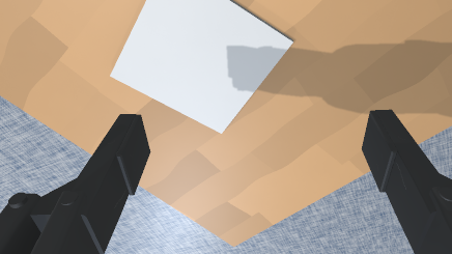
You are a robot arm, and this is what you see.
Query: Which is nearer the gripper: the tile @ [198, 49], or pixel [339, 181]? Tell me briefly.
Result: closer: the tile @ [198, 49]
Query: How far to the side of the end effector does pixel [235, 17] lie? Answer in a sentence.
Result: My estimate is 1.1 cm left.
Query: How far must the end effector move forward until its tips are level with pixel [38, 147]? Tell me briefly.
Result: 9.0 cm or so.
Query: Align with pixel [38, 147]: left or right? Tell me briefly.
Result: Pixel [38, 147]? left.
Query: How far should I advance the hand so its fingertips are level with pixel [235, 17]? Tell me briefly.
Result: 8.5 cm from the fingertips.
